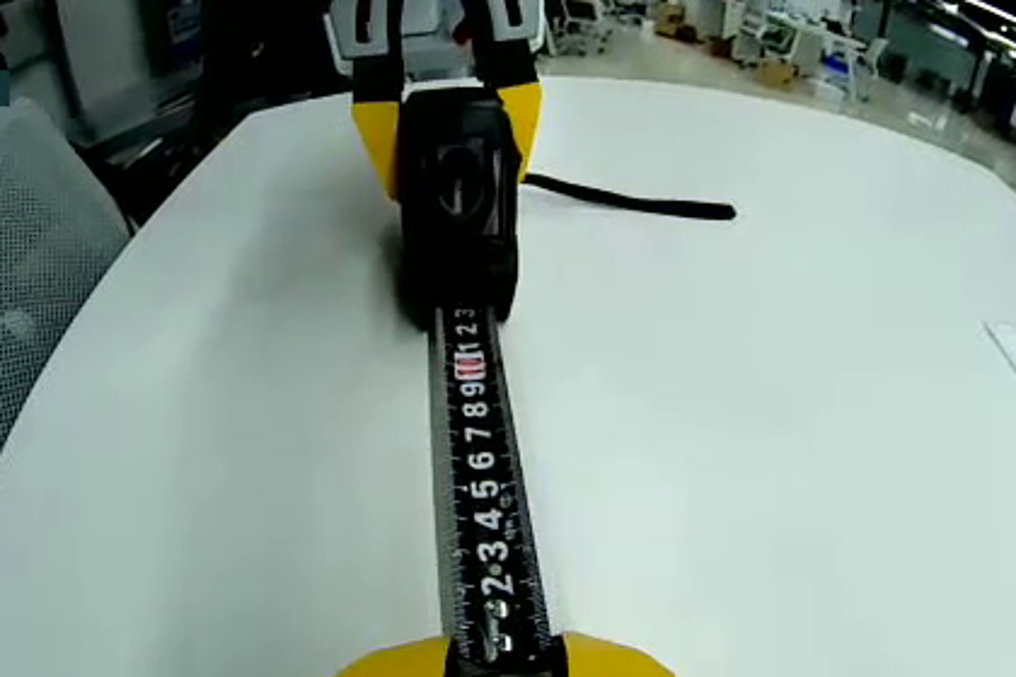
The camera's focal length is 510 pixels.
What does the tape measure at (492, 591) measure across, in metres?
0.026 m.
